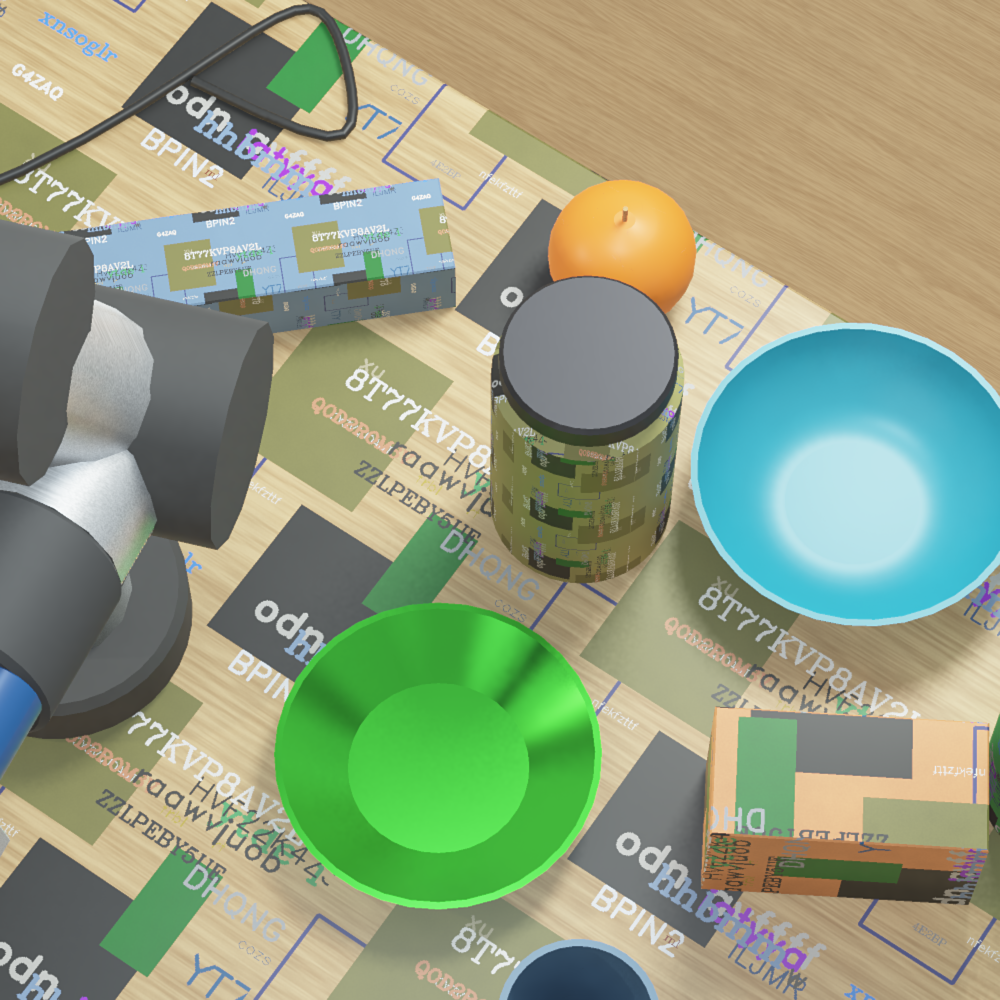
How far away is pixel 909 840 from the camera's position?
151.2cm

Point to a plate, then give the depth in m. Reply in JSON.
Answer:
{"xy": [438, 755], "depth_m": 1.599}

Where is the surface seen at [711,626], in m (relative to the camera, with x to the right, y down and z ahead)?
(0.096, 0.057, 1.631)

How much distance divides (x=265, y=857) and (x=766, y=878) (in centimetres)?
22.0

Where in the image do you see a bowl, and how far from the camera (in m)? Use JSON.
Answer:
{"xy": [853, 474], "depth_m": 1.660}

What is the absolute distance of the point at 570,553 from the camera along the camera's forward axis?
5.264 ft

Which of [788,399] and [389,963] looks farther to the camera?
[788,399]

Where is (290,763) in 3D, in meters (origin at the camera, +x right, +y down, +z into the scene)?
(-0.092, 0.116, 1.581)

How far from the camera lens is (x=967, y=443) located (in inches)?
65.09

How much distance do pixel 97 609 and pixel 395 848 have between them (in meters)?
0.27

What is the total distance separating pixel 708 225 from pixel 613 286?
37.93 inches

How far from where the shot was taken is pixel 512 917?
5.155ft

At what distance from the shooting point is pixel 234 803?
1.59 meters

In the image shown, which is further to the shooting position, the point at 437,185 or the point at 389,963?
the point at 437,185

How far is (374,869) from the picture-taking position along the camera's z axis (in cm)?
156.5

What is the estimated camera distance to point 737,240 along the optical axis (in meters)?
2.48

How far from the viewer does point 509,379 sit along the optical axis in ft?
4.96

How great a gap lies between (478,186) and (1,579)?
473mm
